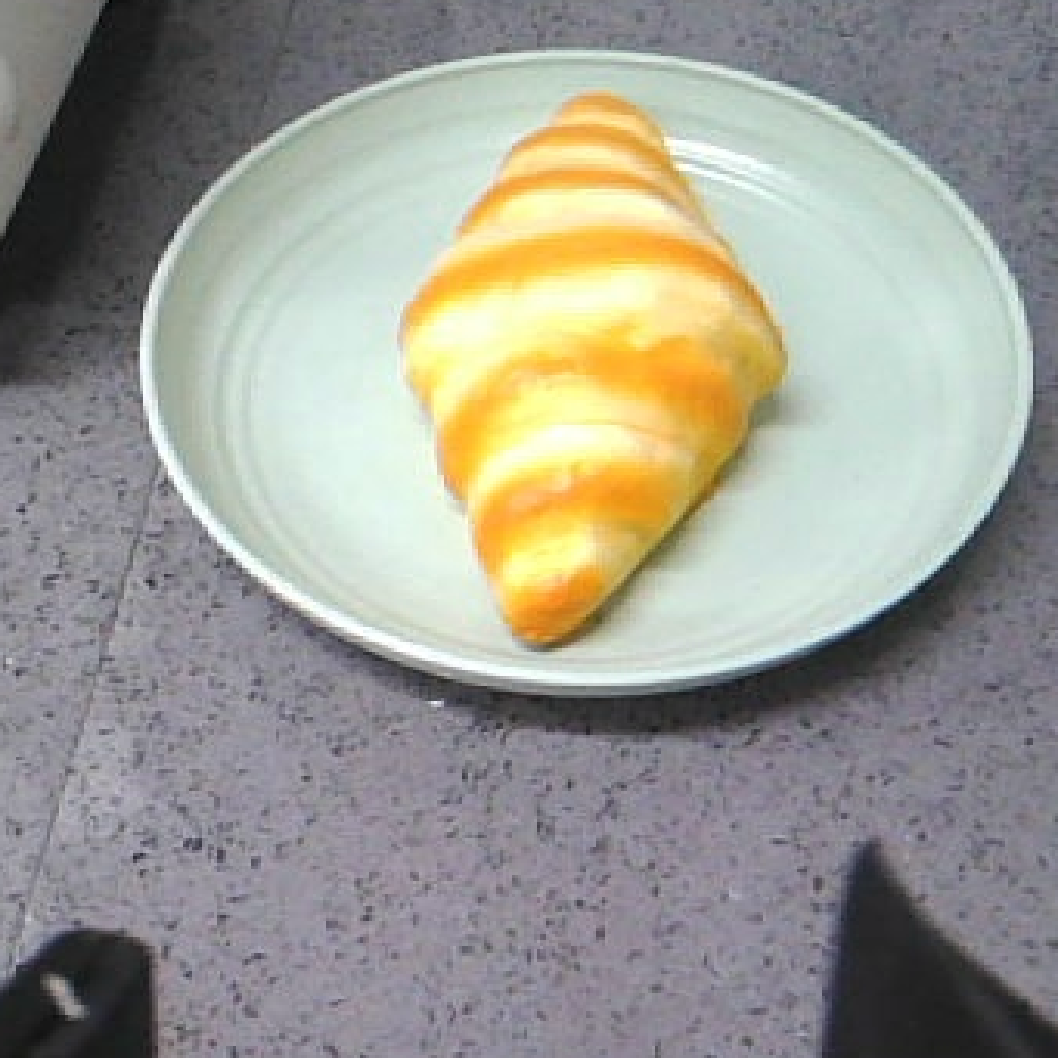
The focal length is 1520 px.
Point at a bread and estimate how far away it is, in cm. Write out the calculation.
Location: (584, 355)
Edge pixels: (452, 496), (706, 215)
Size in pixels = sqrt((706 - 452)**2 + (496 - 215)**2) = 379 px
Real size ~ 8.3 cm
Distance from the camera = focal length * real size / size in pixels = 1520 * 8.3 / 379 = 33.3 cm
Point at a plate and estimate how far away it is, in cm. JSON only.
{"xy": [280, 404], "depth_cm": 36.0}
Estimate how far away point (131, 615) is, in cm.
33.3
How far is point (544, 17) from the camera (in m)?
0.458
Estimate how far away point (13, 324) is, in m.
0.387
